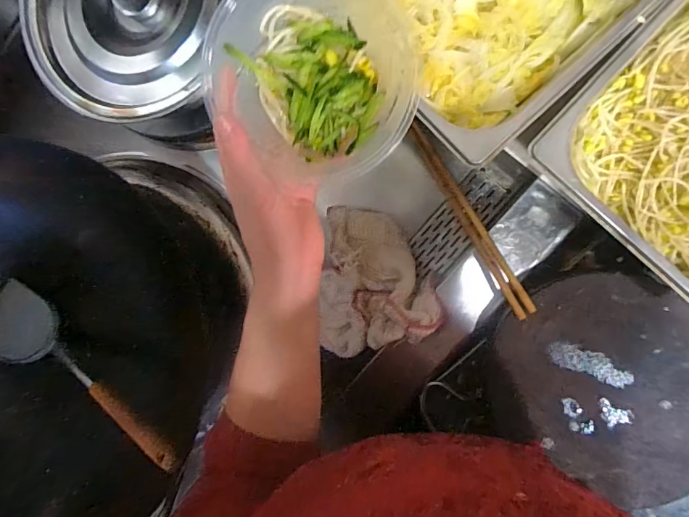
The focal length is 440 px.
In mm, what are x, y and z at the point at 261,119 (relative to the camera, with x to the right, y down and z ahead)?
(-64, -109, 344)

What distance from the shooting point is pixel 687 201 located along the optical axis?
16.63 inches

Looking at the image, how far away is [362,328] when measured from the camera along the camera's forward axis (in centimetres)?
56.6

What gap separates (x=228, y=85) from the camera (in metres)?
0.32

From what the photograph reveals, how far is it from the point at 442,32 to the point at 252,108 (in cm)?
23.8

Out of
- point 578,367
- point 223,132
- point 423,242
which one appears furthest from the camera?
point 423,242

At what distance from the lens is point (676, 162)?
0.42m

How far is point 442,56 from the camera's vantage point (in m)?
0.45

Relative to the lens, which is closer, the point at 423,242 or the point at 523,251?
the point at 523,251

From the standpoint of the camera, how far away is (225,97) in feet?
1.05

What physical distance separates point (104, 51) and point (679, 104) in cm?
61.9

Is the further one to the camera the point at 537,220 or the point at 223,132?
the point at 537,220

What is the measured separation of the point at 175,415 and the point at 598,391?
0.57m

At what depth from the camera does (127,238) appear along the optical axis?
1.925 ft

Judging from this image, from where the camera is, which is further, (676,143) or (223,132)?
(676,143)

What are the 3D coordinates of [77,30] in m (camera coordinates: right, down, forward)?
(-0.311, -0.266, 0.518)

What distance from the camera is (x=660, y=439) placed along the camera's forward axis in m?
0.47

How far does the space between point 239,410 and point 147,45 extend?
0.42 metres

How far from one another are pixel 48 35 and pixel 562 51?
0.58 metres

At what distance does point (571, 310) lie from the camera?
0.48 meters

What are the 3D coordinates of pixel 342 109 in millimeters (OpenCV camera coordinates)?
(-1, -116, 339)

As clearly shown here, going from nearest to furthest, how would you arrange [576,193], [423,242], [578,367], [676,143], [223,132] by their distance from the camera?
[223,132]
[576,193]
[676,143]
[578,367]
[423,242]

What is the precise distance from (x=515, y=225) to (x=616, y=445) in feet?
0.86
